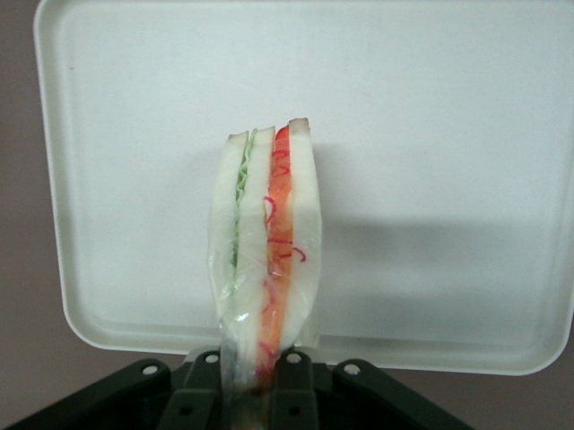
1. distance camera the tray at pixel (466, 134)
About 23.3 centimetres from the camera.
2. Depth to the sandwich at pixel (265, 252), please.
Depth: 13.3 centimetres.
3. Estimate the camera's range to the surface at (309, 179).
Somewhere near 15.0 centimetres.
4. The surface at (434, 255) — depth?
Maybe 24.9 centimetres.
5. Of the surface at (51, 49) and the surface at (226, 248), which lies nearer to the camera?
The surface at (226, 248) is nearer the lens.
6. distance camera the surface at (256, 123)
The surface at (256, 123) sits about 24.2 centimetres away.
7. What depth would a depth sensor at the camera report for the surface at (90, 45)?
That's 24.2 centimetres.
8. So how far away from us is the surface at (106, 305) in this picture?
That's 27.9 centimetres.
